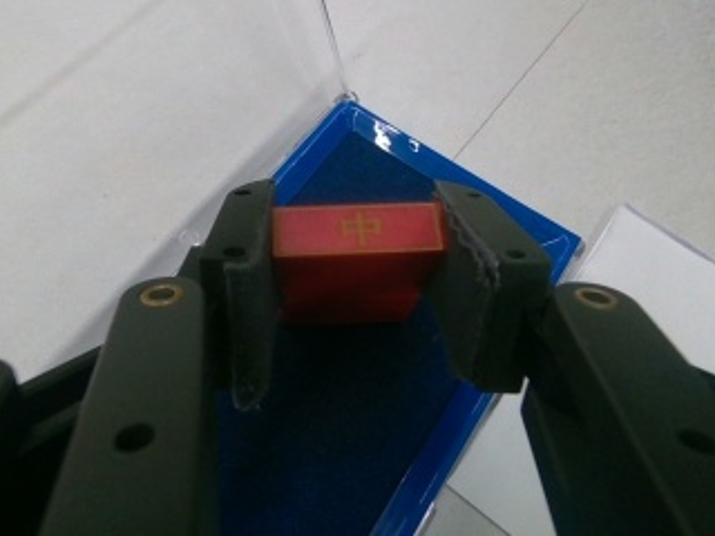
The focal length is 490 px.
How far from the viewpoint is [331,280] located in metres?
0.102

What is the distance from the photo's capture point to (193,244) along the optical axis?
14.6cm

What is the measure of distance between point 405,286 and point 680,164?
0.130 meters

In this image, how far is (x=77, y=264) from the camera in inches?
5.47

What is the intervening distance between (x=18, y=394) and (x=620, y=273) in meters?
0.158

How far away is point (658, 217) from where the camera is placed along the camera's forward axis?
16.8 centimetres

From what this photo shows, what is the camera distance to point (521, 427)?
0.134 meters

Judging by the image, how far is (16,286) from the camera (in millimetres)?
134

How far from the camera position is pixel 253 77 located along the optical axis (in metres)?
0.173

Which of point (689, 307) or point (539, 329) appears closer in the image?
point (539, 329)

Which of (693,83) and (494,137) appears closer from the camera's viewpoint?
(494,137)

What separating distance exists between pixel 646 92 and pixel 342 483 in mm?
179

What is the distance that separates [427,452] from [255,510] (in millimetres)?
42

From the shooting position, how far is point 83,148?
0.154m

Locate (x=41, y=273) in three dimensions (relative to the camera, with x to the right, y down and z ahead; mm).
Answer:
(-94, 2, 136)

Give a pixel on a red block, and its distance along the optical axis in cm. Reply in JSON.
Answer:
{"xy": [358, 260], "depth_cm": 9.8}

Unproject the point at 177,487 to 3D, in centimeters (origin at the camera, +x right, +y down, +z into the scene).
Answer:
(-1.7, 2.1, 4.6)

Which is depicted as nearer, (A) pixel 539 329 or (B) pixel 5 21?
(A) pixel 539 329
